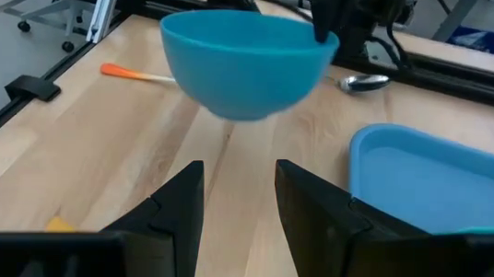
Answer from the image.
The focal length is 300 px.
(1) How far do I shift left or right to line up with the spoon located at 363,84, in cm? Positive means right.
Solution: 20.2
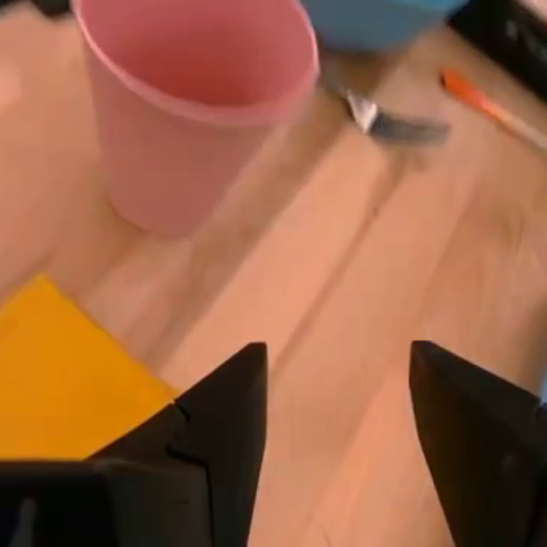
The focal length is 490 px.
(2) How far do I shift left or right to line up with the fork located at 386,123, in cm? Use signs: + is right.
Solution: 5.4
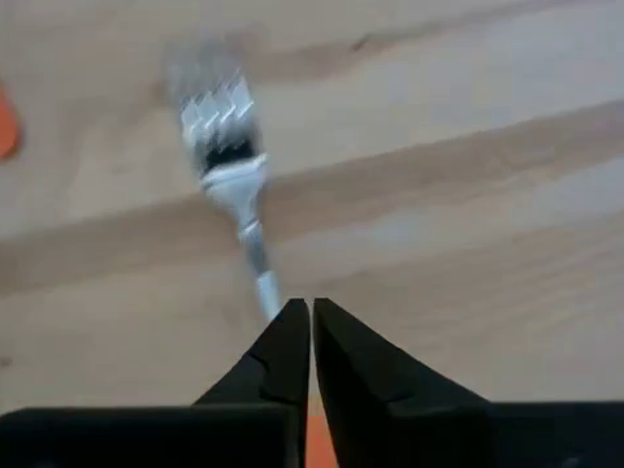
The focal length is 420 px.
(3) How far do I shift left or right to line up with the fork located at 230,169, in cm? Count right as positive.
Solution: -2.5
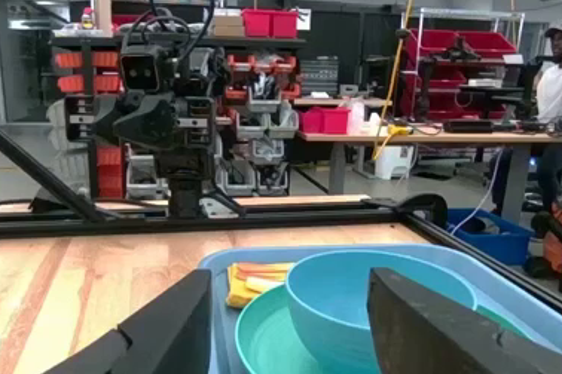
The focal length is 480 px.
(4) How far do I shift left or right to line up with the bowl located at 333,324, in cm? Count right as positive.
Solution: 5.3
